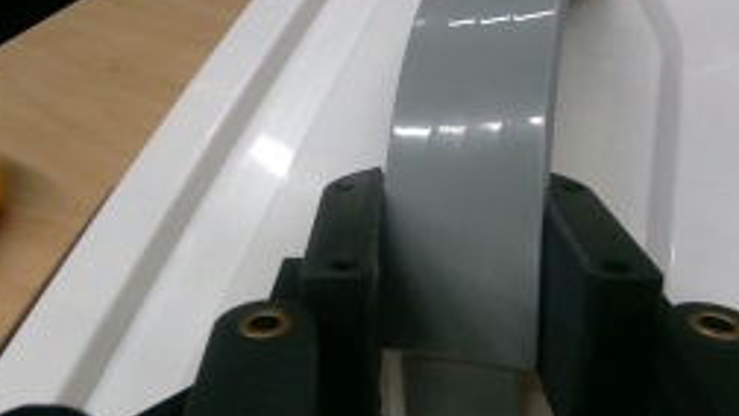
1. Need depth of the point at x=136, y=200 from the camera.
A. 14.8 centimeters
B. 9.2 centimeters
A. 14.8 centimeters
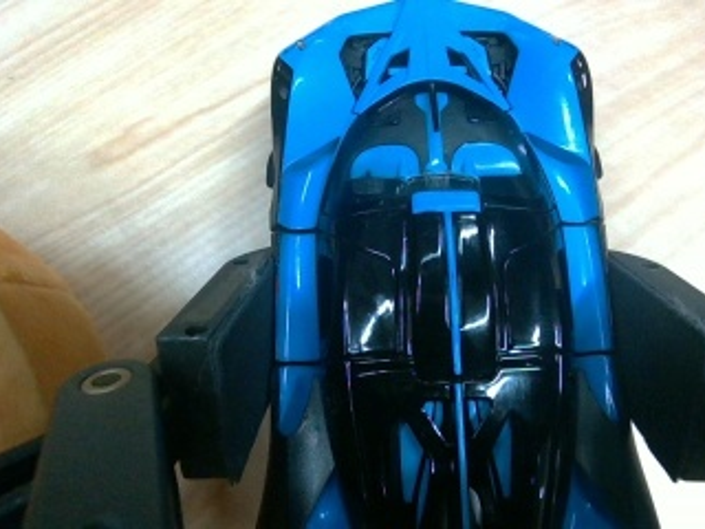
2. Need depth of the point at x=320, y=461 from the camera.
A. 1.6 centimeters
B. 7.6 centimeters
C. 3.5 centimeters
B. 7.6 centimeters
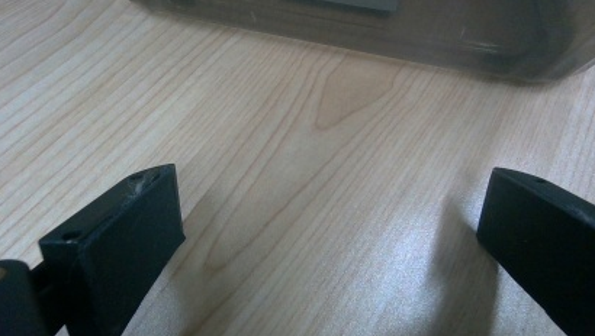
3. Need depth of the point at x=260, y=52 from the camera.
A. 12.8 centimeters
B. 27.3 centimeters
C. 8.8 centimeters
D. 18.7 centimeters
A. 12.8 centimeters
